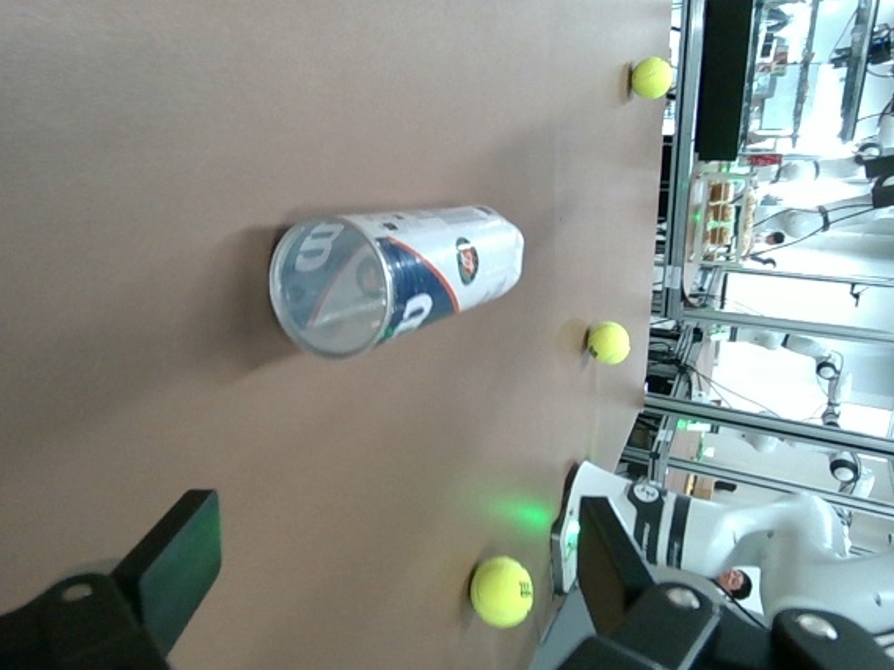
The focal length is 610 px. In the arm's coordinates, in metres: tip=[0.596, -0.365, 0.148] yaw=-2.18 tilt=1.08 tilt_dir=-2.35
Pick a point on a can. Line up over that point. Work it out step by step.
Can: pixel (358, 281)
Going straight down, the gripper lands at: (67, 421)
Gap right in the picture: about 0.126 m
Gap up in the picture: about 0.037 m
Picture right, in the arm's axes = (cos(yaw), sin(yaw)) = (cos(-2.18), sin(-2.18)) = (-0.572, -0.820)
Picture up, in the arm's axes = (-sin(yaw), cos(yaw)) = (0.820, -0.572)
Move = gap right * picture right + gap up * picture up = 0.126 * (-0.572, -0.820) + 0.037 * (0.820, -0.572) = (-0.042, -0.124) m
New position = tip + move = (0.596, -0.365) + (-0.042, -0.124) = (0.554, -0.489) m
Length of the move = sqrt((-0.042)^2 + (-0.124)^2) = 0.131 m
Lined up before the move (within 0.02 m)? 0.131 >= 0.02, so no
